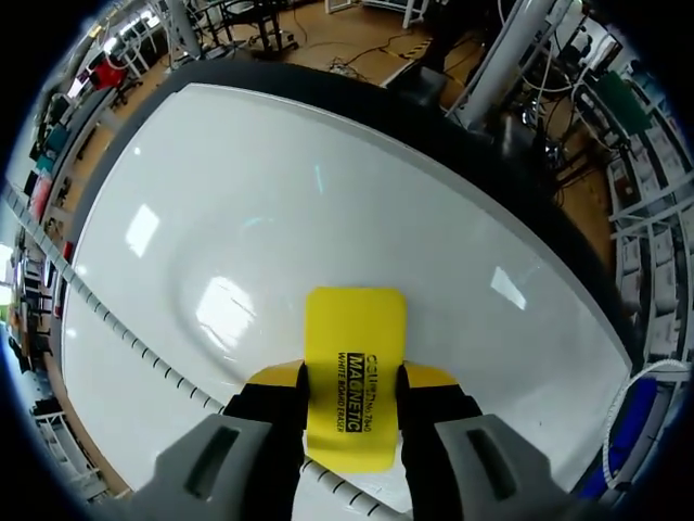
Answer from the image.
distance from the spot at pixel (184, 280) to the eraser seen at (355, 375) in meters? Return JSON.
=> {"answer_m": 0.134}
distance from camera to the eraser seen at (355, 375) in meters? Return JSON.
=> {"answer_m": 0.101}
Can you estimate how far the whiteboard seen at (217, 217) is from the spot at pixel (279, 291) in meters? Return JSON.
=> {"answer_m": 0.073}
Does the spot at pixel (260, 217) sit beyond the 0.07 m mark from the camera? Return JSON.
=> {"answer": true}
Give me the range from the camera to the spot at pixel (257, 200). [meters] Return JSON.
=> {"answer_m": 0.145}
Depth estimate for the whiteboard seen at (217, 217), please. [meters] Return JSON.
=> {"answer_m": 0.142}
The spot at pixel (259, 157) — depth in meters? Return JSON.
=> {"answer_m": 0.151}
